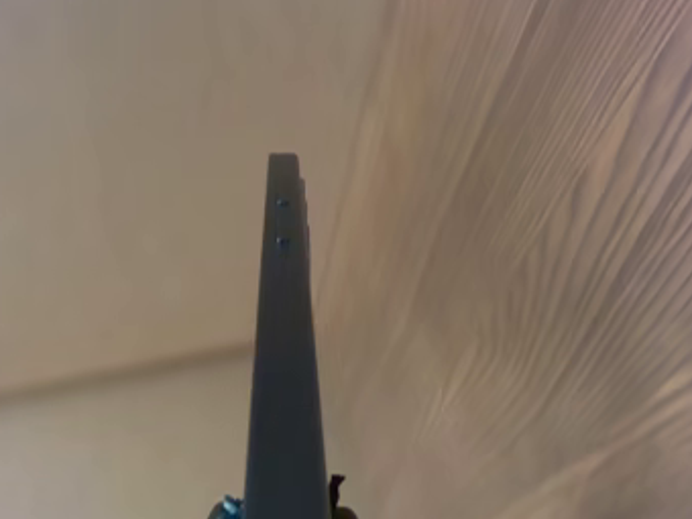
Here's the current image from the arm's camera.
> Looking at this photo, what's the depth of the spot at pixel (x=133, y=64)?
52.8 centimetres
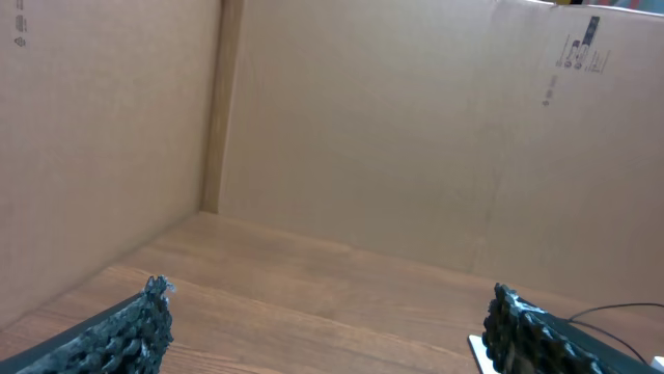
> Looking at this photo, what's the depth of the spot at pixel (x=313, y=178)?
102.7 centimetres
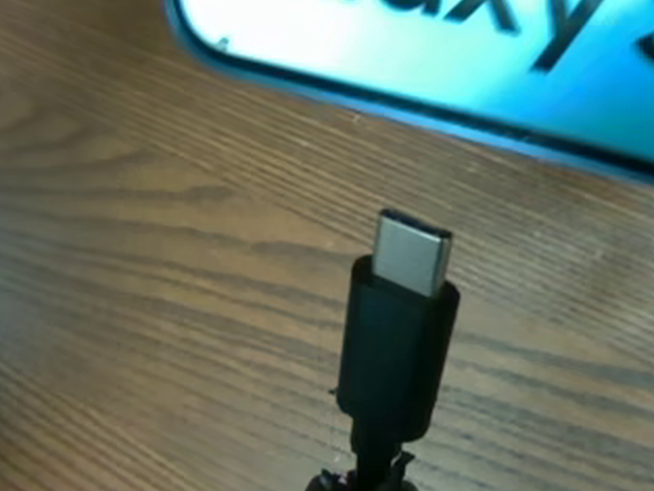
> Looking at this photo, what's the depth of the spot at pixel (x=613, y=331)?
22.6 centimetres
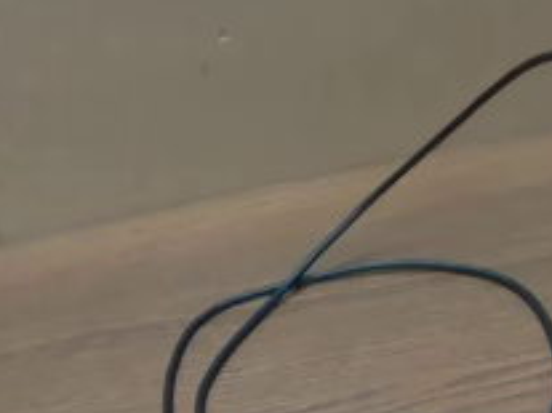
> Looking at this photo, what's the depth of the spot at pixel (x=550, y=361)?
40.2 centimetres
